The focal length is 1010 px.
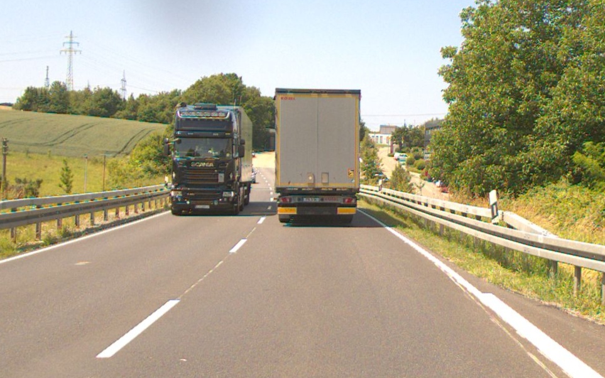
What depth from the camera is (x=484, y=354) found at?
9.09m

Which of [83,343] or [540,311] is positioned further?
[540,311]

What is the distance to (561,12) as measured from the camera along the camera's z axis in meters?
49.1

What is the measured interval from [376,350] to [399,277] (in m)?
6.88

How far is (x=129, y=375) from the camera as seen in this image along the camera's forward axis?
8188mm

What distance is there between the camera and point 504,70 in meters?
46.1

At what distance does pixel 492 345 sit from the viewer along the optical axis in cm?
961

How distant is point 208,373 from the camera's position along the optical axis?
27.0ft

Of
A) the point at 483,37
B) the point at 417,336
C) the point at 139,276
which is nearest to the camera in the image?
the point at 417,336

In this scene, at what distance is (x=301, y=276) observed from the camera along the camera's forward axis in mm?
16203

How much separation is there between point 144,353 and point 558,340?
158 inches

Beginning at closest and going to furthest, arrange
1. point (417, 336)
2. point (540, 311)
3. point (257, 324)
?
point (417, 336) < point (257, 324) < point (540, 311)

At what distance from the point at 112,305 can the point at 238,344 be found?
324 centimetres

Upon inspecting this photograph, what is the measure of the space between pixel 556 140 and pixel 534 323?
3378cm

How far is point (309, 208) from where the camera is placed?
100 ft

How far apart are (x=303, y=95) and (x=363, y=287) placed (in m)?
16.0

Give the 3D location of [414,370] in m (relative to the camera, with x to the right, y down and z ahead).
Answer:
(0.92, 1.43, 8.35)

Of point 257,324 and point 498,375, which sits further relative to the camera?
point 257,324

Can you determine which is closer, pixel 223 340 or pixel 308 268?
pixel 223 340

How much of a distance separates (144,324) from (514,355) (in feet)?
13.5

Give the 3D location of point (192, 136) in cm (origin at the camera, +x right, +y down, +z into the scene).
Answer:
(-413, -190, 3863)

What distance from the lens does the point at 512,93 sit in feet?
152

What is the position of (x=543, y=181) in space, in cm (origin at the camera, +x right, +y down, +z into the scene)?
(1057, -29, 4389)
